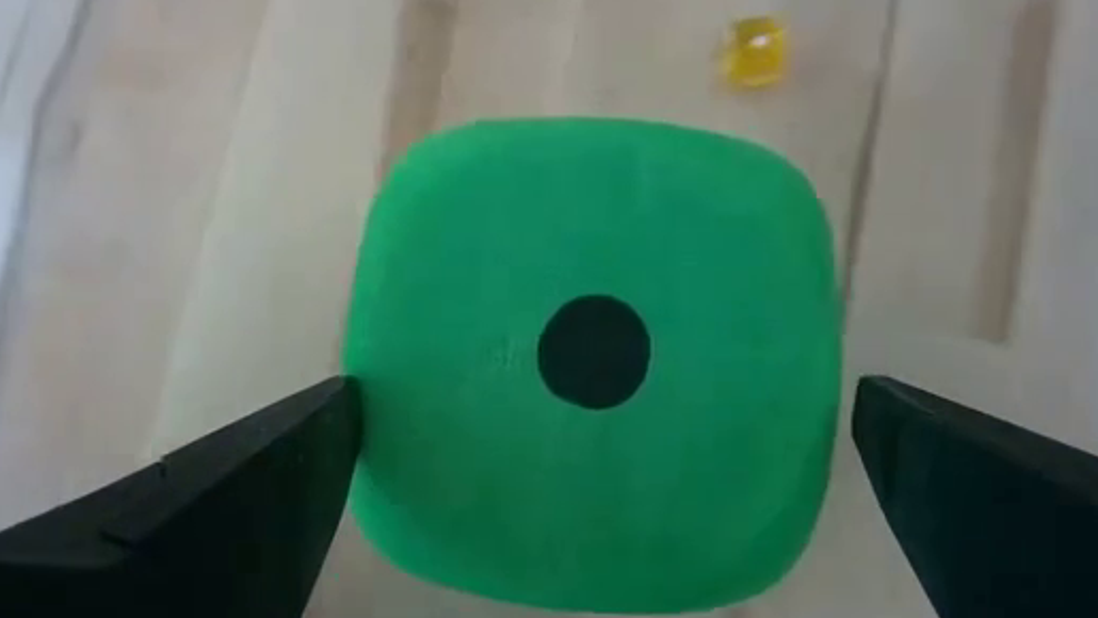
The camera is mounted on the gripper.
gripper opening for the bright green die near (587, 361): 0.08 meters
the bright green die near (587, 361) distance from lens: 0.10 meters
